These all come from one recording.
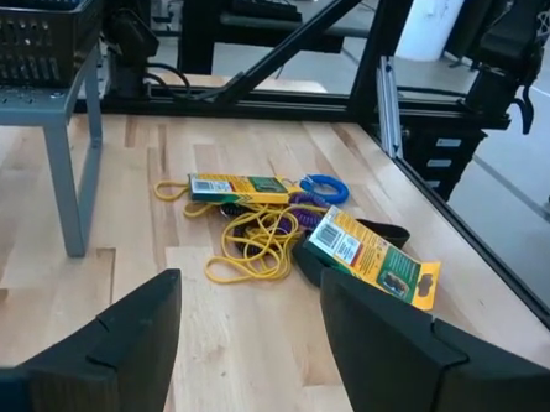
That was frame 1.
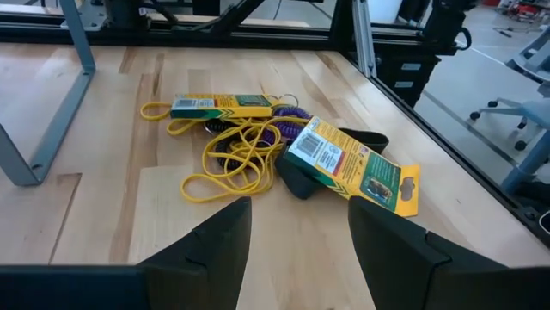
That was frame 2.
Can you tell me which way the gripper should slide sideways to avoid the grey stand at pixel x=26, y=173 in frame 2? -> right
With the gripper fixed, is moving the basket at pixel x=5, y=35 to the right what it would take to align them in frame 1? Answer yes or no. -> yes
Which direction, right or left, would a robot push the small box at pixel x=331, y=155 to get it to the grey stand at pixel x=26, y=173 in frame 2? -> left
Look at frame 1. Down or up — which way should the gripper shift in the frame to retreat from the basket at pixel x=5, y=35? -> down
